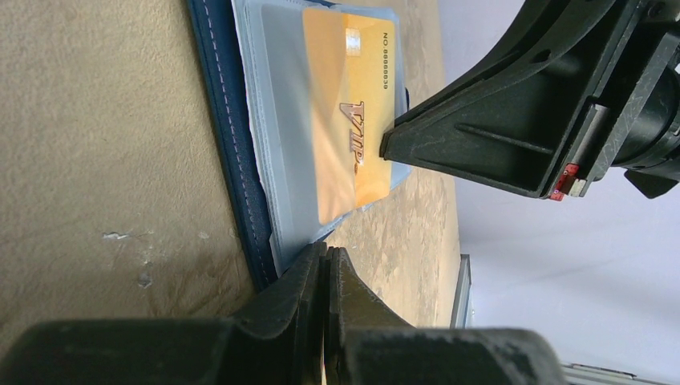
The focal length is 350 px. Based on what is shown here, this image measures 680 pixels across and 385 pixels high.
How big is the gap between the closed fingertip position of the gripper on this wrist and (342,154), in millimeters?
42

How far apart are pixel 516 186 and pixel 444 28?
358mm

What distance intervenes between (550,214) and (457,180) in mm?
158

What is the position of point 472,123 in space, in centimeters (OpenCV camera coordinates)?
(6.2, -3.4, 16.6)

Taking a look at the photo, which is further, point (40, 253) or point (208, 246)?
point (208, 246)

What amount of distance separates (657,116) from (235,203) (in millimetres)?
200

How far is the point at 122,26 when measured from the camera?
8.0 cm

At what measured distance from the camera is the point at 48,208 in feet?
0.221

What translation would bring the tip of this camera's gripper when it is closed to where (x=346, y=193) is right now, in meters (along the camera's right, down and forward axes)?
(0.008, -0.025, 0.011)

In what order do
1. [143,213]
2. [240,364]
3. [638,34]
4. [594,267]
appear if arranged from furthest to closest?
1. [594,267]
2. [638,34]
3. [143,213]
4. [240,364]

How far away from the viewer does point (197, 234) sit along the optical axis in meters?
0.100

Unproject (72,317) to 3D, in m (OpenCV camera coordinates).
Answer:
(-0.057, 0.026, 0.071)

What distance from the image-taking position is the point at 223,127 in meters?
0.104

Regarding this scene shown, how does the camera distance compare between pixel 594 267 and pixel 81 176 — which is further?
pixel 594 267

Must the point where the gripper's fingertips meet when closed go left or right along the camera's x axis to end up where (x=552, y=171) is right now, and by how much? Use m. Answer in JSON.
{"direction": "right", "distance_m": 0.108}

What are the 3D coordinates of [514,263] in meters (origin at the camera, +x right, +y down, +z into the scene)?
(0.320, 0.131, 0.648)

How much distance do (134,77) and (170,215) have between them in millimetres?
35

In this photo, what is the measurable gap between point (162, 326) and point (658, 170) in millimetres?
249

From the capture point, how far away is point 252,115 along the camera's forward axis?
10.9cm

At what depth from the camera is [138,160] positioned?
8.4 centimetres

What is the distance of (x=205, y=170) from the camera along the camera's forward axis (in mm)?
102

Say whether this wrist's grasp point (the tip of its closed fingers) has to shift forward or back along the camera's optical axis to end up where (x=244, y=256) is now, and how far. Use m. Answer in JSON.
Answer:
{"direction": "back", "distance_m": 0.030}

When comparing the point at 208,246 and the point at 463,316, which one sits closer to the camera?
the point at 208,246

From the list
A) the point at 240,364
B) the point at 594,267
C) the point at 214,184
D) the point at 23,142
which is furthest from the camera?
the point at 594,267

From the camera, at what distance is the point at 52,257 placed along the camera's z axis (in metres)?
0.068

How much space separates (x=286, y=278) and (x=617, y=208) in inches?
23.59

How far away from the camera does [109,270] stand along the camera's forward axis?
7.8 centimetres
